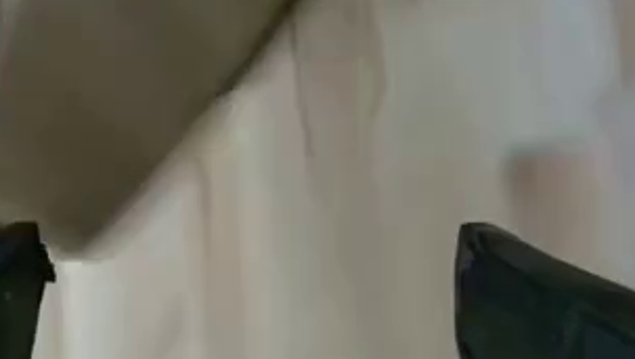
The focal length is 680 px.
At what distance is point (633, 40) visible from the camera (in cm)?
31.6

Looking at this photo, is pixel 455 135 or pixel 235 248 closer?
pixel 455 135

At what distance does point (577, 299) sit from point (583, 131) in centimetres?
25.2

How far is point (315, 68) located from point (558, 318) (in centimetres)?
29.7

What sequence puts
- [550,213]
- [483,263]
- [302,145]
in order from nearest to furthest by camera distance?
1. [483,263]
2. [550,213]
3. [302,145]

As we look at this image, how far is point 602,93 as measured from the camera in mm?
318

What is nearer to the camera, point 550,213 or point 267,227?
point 550,213

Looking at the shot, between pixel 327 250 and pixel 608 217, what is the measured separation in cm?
12.4

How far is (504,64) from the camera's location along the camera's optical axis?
0.334 m

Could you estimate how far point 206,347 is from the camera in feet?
1.212

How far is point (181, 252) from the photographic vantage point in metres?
0.384

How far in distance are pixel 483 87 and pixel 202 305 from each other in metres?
0.184

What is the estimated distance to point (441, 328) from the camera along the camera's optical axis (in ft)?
1.076

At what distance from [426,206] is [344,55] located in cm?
9.0

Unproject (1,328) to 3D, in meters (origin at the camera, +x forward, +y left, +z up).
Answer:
(0.082, 0.040, -0.019)

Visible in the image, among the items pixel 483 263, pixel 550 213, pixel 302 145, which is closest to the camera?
pixel 483 263

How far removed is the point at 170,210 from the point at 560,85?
0.211 meters

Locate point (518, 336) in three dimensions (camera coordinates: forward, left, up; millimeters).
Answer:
(91, -24, -19)

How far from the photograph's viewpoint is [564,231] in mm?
315

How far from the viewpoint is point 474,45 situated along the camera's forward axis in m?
0.341

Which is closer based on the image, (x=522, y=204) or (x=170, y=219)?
(x=522, y=204)

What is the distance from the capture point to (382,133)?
351 millimetres

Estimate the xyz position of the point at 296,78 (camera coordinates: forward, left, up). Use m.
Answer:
(0.373, 0.013, 0.055)
